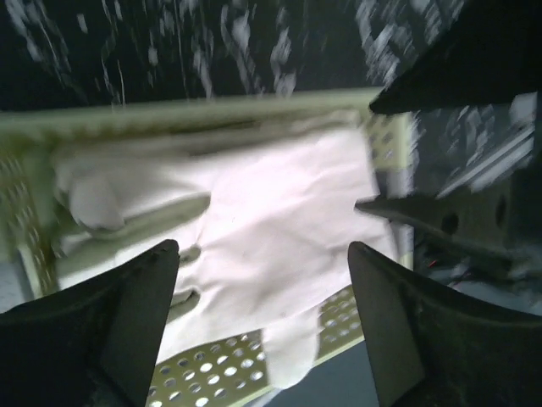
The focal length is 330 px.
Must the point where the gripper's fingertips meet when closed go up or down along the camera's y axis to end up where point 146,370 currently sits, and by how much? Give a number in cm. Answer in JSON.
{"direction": "down", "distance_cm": 3.7}

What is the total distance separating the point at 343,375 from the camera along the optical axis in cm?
40.8

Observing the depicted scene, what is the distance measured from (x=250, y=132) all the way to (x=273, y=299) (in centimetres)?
12.7

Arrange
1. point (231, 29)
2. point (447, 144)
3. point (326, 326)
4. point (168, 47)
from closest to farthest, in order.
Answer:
point (168, 47) < point (231, 29) < point (326, 326) < point (447, 144)

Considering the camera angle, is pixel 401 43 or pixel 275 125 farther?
pixel 401 43

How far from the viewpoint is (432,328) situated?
7.5 centimetres

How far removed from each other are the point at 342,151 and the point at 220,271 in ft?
0.473

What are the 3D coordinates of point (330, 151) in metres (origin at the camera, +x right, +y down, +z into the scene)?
(0.056, -0.046, 0.280)

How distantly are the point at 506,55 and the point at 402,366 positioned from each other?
0.125 m

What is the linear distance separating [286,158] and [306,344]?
0.145 meters

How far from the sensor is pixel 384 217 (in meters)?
0.174

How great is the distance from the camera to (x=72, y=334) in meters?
0.070

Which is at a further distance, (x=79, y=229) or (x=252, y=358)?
(x=252, y=358)

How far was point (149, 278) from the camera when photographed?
0.372 feet

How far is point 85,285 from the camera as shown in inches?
3.61

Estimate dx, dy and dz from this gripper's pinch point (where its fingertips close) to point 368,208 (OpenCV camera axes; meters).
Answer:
(0.056, -0.018, 0.027)

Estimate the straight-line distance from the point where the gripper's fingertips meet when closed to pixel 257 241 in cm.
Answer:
10.8

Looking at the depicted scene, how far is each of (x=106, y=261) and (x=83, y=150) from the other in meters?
0.066

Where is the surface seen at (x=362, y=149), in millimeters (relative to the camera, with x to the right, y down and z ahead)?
(87, -51, 296)

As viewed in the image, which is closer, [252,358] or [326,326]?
[252,358]

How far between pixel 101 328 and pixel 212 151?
16.7 cm

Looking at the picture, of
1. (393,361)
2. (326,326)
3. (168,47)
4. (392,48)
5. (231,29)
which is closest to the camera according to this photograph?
(393,361)

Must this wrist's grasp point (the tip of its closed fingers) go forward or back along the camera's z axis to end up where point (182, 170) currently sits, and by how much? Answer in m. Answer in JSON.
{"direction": "forward", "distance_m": 0.061}

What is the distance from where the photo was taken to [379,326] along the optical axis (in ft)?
0.361

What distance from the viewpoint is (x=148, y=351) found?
113 millimetres

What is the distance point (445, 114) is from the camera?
1.427 feet

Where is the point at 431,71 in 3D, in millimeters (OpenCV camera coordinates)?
(76, -61, 149)
